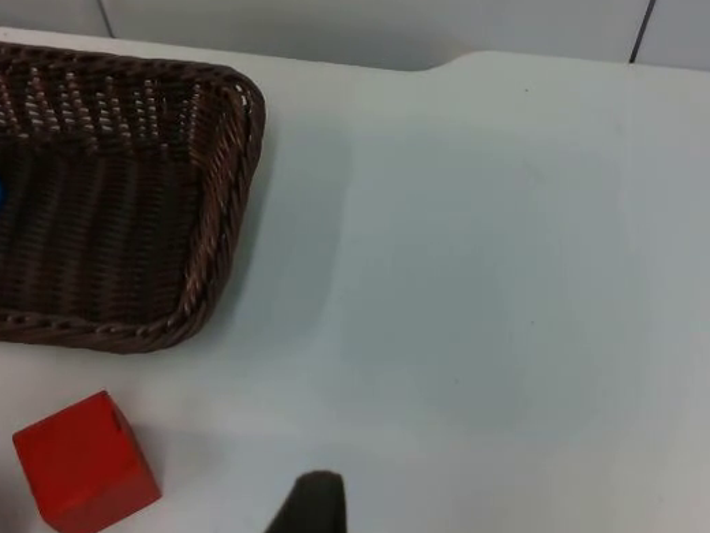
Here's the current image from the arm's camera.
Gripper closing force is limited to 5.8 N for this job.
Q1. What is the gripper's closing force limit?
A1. 5.8 N

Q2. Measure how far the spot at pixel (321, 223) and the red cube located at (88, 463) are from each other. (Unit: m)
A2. 0.211

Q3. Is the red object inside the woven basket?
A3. No, it's outside it.

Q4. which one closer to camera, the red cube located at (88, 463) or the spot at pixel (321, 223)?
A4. red cube located at (88, 463)

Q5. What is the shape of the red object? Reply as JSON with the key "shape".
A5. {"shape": "cube"}

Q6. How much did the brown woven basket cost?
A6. I can't tell the basket's price from the photo.

